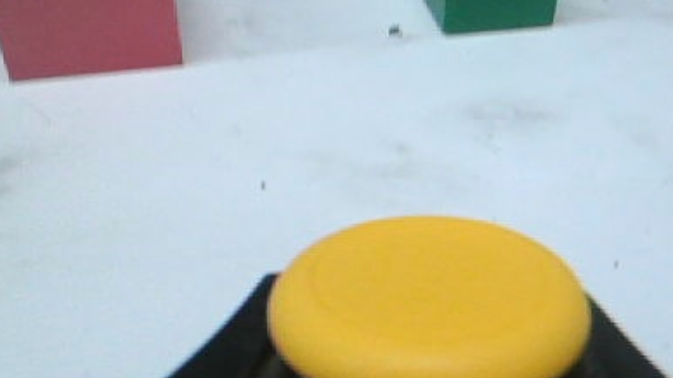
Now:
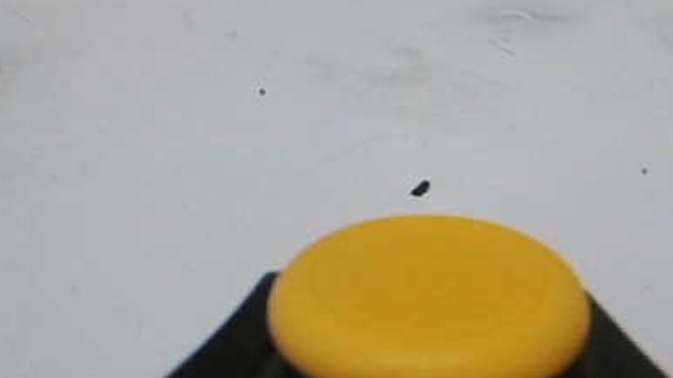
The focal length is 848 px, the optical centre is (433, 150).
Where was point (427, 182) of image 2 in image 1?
hidden
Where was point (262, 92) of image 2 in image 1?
[263, 186]
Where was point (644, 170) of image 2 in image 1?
[616, 264]
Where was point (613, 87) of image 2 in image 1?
[588, 183]
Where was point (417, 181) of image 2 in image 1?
hidden
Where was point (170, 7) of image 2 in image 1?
[178, 103]
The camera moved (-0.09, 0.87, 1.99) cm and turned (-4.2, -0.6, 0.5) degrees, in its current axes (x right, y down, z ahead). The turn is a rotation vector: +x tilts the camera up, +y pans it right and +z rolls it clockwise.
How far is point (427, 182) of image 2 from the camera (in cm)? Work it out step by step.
In image 1: hidden, so can't triangulate
Depth by eye ≈ 22.3 cm
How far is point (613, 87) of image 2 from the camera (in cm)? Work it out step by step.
In image 1: (588, 183)
Lens distortion: small
Corrected for the turn = (588, 183) rotated by (4.2, 0.6, -0.5) degrees = (597, 119)
Parallax in y = 119 - 87 = 32 px
Pixels from centre = 119 - 150 = -31 px
Depth = (focal length * move down - pixels from centre * move ahead) / parallax = (848 * 0.87 - (-31) * 1.99) / 32 = (737.76 - (-61.69)) / 32 = 799.45 / 32 = 25.0 cm
